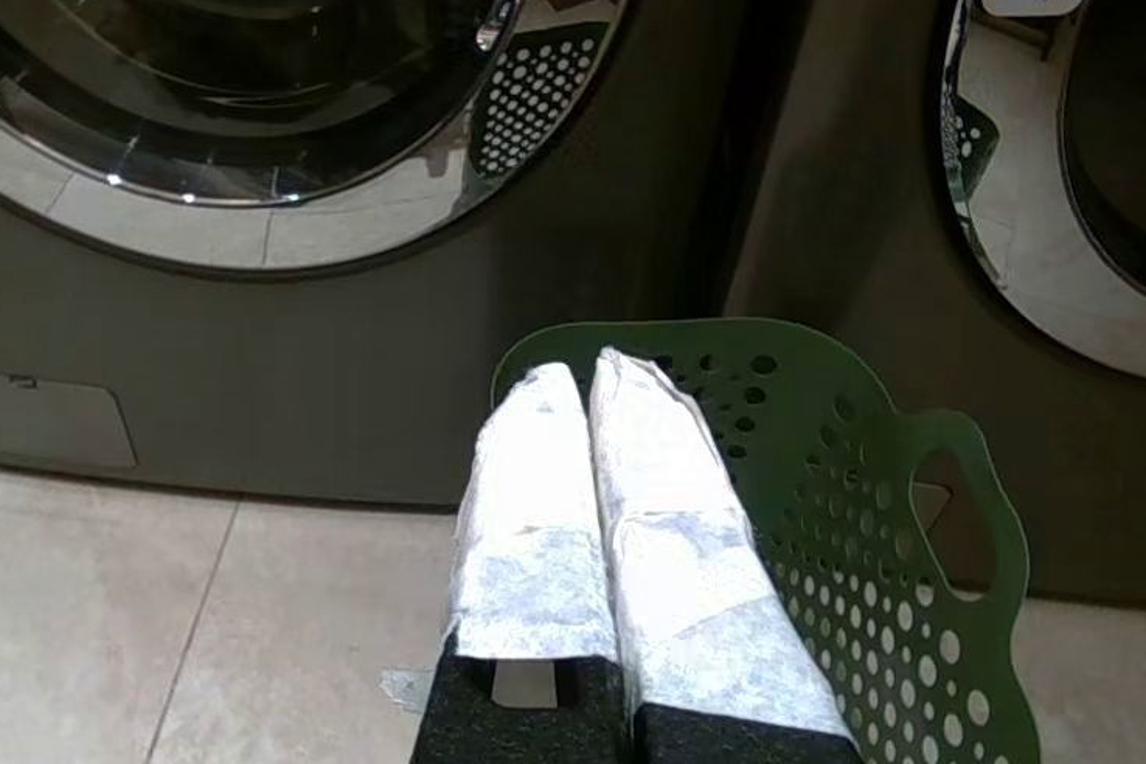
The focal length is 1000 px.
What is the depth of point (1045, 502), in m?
0.86
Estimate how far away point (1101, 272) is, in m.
0.67
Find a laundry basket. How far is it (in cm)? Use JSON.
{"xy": [826, 449], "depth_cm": 75.3}
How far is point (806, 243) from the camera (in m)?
0.71
